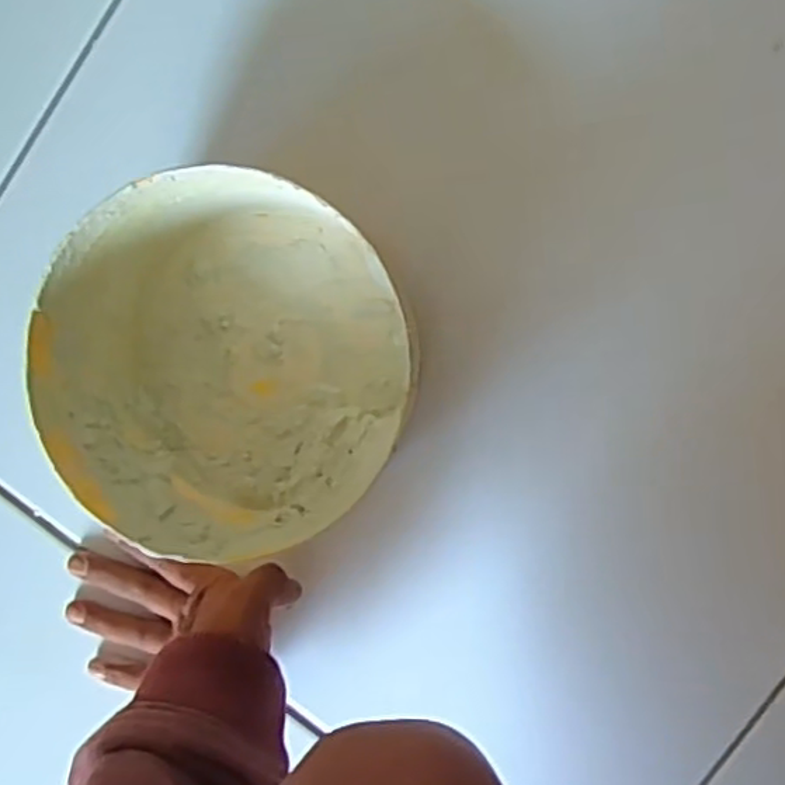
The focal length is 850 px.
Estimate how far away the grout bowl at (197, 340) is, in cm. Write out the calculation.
Edges: (224, 164), (227, 567)
Physical size ≈ 19.8 cm
Size in pixels = sqrt((227 - 224)^2 + (567 - 164)^2) = 403 px
Depth = focal length * physical size / size in pixels = 850 * 19.8 / 403 = 41.8 cm
